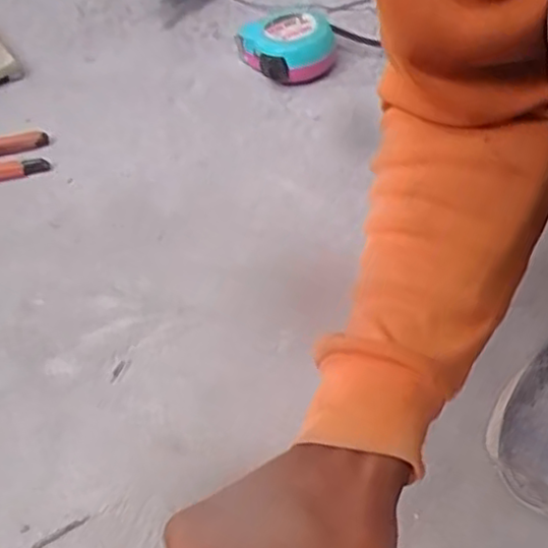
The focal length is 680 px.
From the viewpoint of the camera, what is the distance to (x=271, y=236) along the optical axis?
0.588 meters

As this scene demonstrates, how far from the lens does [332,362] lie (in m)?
0.298

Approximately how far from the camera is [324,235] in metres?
0.568

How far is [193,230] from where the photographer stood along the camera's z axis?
609mm

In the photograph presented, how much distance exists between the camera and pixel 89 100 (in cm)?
73.2

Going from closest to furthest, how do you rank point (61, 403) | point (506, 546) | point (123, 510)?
point (506, 546) < point (123, 510) < point (61, 403)

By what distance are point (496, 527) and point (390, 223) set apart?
239mm

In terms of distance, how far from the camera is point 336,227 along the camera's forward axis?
56.9cm

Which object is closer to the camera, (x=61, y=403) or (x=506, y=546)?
(x=506, y=546)

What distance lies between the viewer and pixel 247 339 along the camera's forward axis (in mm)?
523

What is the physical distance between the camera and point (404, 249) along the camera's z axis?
1.029 feet

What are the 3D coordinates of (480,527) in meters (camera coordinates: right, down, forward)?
(0.142, 0.175, 0.435)

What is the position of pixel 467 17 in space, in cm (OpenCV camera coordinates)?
(8.2, -10.5, 29.5)

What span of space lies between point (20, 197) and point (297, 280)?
0.864 feet

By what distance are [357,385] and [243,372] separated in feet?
0.766

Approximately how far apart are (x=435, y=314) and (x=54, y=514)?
1.031 feet

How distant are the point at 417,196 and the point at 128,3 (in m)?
0.608

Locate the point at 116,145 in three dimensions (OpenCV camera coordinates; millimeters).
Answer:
(-139, -112, 687)

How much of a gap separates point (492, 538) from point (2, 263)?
44.8 cm

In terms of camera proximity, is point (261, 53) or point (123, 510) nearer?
point (123, 510)

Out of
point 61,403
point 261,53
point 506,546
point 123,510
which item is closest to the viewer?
point 506,546

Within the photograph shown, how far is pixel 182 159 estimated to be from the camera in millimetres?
666
